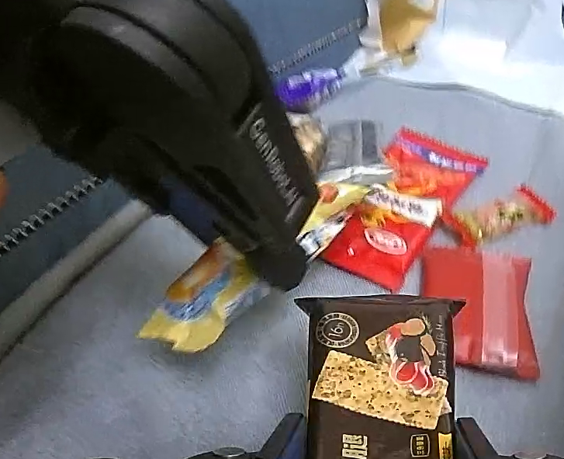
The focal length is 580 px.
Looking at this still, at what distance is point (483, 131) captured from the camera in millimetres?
394

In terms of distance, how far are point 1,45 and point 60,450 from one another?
170mm

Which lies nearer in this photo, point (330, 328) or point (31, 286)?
point (330, 328)

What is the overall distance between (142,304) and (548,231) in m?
0.228

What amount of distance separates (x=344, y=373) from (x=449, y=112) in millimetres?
320

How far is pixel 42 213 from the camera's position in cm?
27.7

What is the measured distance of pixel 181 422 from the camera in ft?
0.729

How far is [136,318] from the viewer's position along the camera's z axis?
0.273m

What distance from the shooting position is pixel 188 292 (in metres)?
0.206

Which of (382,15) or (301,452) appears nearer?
(301,452)

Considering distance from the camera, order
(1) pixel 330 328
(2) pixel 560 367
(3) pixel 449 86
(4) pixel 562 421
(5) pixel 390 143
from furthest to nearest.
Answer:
(3) pixel 449 86
(5) pixel 390 143
(2) pixel 560 367
(4) pixel 562 421
(1) pixel 330 328

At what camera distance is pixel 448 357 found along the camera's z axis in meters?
0.145

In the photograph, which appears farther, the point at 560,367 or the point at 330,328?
the point at 560,367

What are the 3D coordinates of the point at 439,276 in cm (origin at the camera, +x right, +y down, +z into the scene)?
(7.6, 2.2, 27.3)

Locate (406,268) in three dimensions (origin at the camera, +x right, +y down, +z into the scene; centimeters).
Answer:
(6.2, 1.9, 28.5)

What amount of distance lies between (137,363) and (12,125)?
0.148m

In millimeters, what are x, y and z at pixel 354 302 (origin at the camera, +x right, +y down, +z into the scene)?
(20, 20, 160)

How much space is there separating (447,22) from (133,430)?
50.9cm

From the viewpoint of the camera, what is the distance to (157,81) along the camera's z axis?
0.325 feet

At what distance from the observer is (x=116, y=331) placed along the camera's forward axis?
0.874 ft

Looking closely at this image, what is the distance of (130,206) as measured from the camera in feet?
1.099

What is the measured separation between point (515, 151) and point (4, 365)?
340 mm

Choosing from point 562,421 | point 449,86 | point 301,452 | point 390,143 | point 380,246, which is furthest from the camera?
point 449,86
